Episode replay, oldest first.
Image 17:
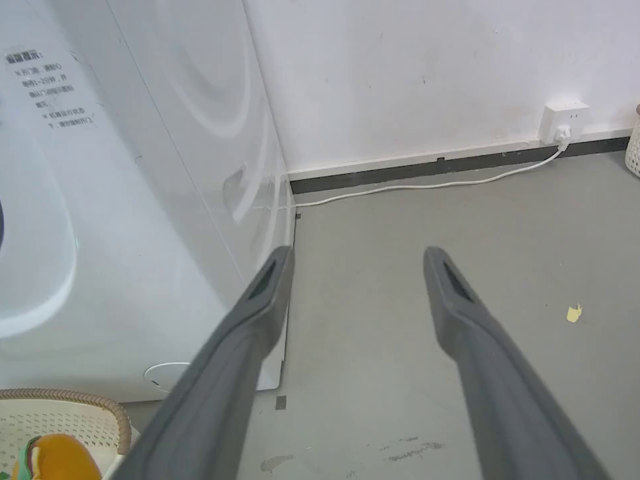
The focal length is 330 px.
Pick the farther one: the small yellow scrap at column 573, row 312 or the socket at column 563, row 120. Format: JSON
{"estimate": "socket"}
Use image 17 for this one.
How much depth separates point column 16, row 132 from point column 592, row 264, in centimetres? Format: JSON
{"estimate_cm": 34.1}
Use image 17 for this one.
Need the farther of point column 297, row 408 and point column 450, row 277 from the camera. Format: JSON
{"estimate": "point column 297, row 408"}
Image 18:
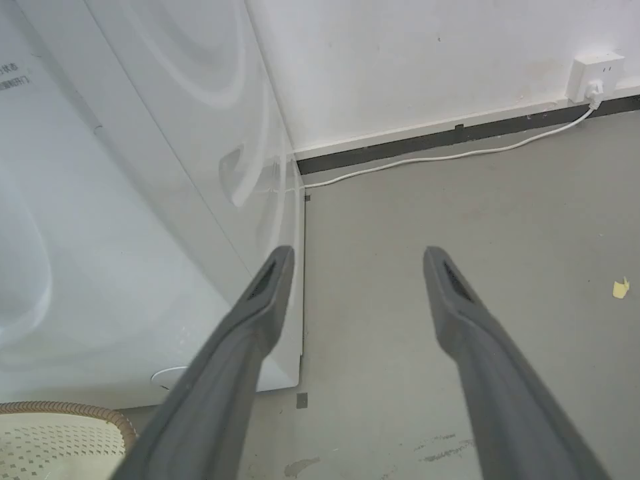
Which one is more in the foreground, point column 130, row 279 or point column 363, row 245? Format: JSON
{"estimate": "point column 130, row 279"}
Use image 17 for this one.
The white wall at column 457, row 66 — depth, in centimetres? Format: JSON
{"estimate_cm": 67.7}
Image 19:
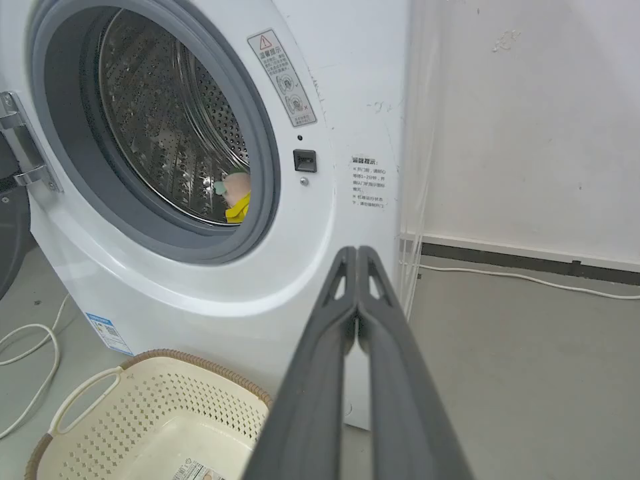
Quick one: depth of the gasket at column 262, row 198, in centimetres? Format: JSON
{"estimate_cm": 36.6}
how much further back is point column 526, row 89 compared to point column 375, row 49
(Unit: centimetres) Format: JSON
{"estimate_cm": 41.1}
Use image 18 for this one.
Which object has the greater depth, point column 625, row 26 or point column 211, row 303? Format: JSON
{"estimate": "point column 625, row 26"}
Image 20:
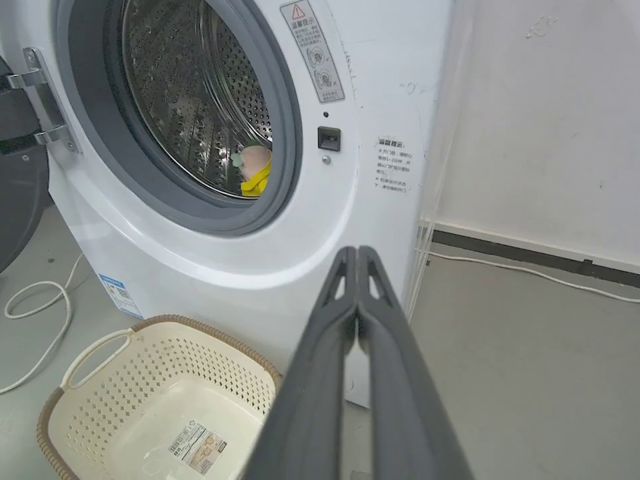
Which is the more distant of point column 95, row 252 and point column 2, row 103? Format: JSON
{"estimate": "point column 95, row 252"}
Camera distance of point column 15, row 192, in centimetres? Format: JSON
{"estimate_cm": 47.0}
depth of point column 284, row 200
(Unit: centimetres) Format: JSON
{"estimate_cm": 38.5}
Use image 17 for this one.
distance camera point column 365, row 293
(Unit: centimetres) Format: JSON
{"estimate_cm": 63.6}
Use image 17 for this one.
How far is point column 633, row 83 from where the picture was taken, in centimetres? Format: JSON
{"estimate_cm": 69.2}
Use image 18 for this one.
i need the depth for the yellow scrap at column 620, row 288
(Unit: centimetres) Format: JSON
{"estimate_cm": 45.8}
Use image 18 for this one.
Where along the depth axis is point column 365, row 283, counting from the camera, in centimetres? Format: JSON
{"estimate_cm": 58.4}
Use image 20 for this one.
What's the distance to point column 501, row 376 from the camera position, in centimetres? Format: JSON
{"estimate_cm": 60.8}
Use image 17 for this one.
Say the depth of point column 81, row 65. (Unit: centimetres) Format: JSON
{"estimate_cm": 19.4}
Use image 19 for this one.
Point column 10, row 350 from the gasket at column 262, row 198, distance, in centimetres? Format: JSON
{"estimate_cm": 86.1}
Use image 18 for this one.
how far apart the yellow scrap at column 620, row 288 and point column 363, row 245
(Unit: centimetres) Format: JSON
{"estimate_cm": 42.7}
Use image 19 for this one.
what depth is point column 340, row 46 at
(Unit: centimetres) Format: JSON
{"estimate_cm": 23.7}
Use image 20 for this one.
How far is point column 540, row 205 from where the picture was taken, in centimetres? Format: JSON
{"estimate_cm": 74.4}
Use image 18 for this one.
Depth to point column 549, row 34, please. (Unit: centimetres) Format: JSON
{"estimate_cm": 61.1}
